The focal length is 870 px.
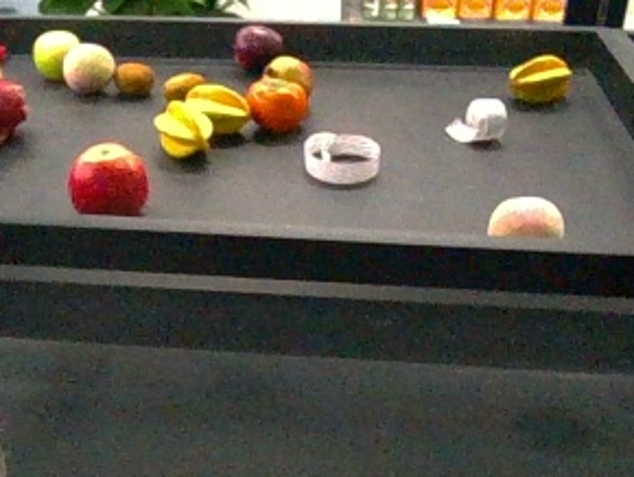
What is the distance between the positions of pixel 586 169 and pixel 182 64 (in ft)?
2.295

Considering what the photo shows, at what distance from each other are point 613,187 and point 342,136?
0.352 metres

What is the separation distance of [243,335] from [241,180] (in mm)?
344

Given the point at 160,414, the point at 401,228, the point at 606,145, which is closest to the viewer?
the point at 160,414

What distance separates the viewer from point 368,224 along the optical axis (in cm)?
102.4

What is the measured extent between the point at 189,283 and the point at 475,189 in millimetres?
450

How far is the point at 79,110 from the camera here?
1.274 metres

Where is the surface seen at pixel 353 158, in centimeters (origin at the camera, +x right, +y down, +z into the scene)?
(4.6, -10.5, 114.9)

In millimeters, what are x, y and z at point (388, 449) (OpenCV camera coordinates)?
(57, 172, 715)

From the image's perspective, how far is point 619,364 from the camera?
2.625 feet

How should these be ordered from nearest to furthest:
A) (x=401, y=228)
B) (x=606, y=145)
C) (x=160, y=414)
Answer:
(x=160, y=414) < (x=401, y=228) < (x=606, y=145)

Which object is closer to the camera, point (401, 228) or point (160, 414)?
point (160, 414)

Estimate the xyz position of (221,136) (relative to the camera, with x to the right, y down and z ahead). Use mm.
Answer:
(-134, -142, 1217)

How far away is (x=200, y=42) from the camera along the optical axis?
150.7 cm

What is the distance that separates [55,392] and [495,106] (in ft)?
2.452

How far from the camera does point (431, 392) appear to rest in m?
0.775

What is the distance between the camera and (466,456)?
71.0 cm

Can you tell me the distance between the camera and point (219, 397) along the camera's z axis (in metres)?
0.760

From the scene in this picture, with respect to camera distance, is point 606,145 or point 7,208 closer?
point 7,208

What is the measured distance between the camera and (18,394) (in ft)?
2.474

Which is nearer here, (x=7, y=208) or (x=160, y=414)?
(x=160, y=414)

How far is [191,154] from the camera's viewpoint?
1159 millimetres

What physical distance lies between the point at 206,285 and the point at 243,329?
0.175 feet
